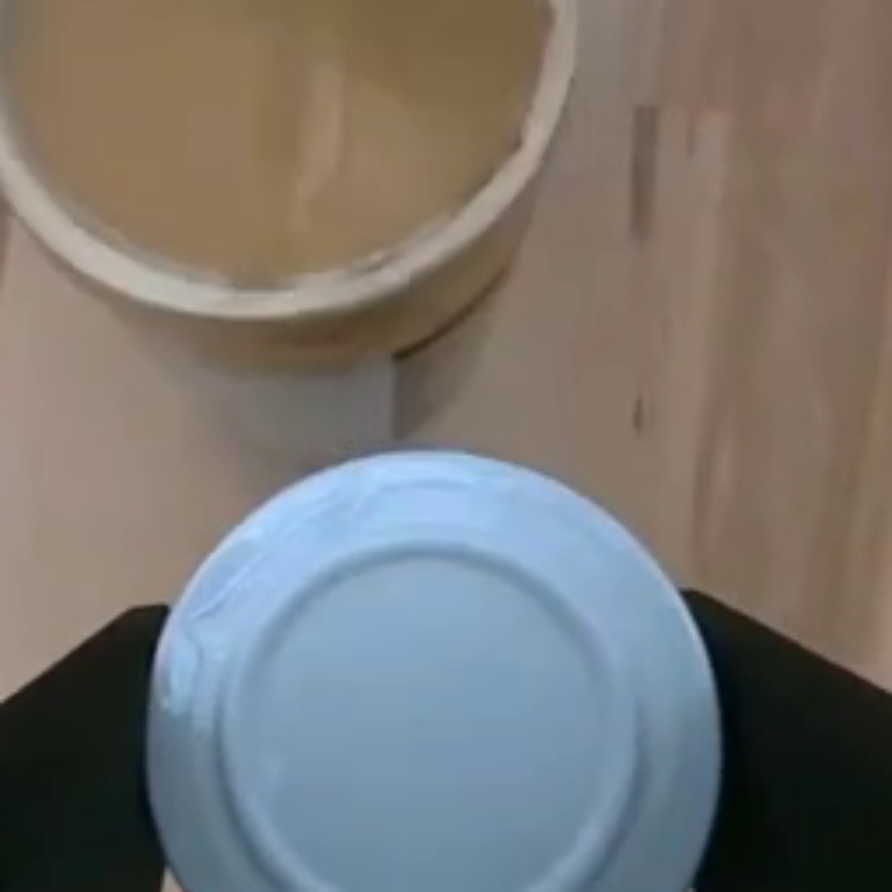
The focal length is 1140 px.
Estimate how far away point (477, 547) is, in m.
0.09
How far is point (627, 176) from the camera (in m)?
0.21
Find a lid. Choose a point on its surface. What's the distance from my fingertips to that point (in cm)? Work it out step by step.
Where the fingertips would meet: pixel (411, 665), depth ≈ 11.0 cm
Lid: pixel (432, 701), depth ≈ 8.6 cm
Forward = object depth - fingertip depth = 8.6 - 11.0 = -2.4 cm
Right of the fingertips ≈ -0.1 cm
Down from the fingertips ≈ -0.1 cm
Straight-line distance = sqrt(forward^2 + right^2 + down^2) = sqrt((-2.4)^2 + (-0.1)^2 + (-0.1)^2) = 2.4 cm
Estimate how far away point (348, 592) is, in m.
0.09
